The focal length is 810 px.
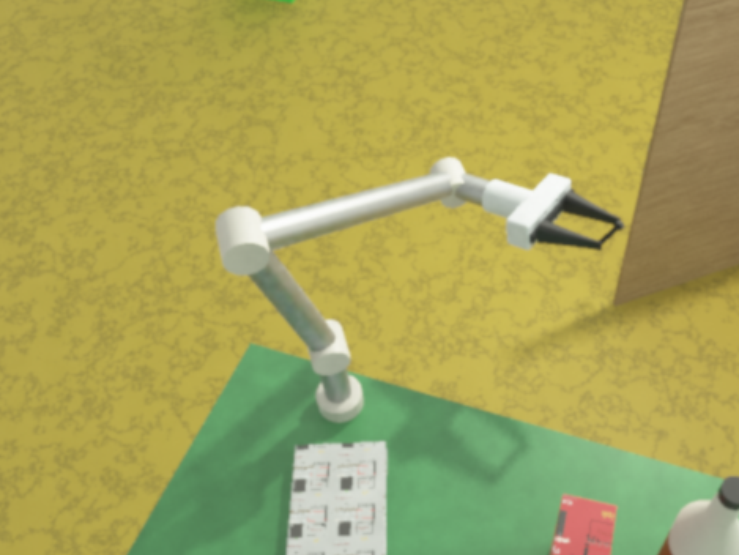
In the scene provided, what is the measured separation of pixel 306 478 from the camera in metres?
1.14

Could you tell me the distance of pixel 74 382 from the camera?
2.38 metres

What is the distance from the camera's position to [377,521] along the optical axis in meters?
1.09

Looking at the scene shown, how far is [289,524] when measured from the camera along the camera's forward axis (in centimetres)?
110.0

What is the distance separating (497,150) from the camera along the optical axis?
2.82m

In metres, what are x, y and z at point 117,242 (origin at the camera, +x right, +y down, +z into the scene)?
(-0.816, -0.114, 2.716)

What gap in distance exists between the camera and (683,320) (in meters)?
2.30

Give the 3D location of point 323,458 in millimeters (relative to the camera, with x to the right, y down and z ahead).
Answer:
(-64, 258, 1156)

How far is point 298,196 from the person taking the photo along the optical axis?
2772mm

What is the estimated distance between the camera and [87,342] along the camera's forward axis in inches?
97.12

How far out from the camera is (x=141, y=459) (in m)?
2.20

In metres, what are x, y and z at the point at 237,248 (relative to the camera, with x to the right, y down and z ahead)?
(-0.142, -0.031, 0.889)
